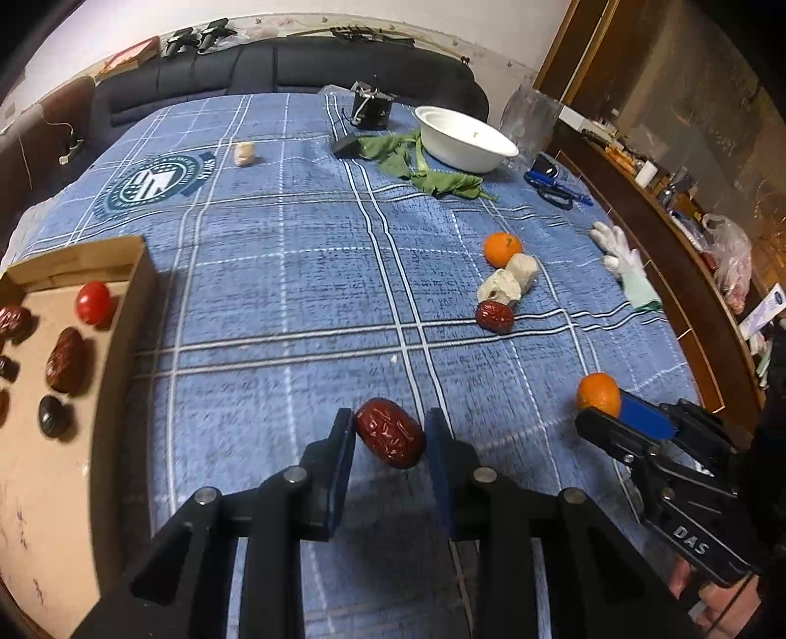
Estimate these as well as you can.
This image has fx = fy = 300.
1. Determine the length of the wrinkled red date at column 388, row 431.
3.0 cm
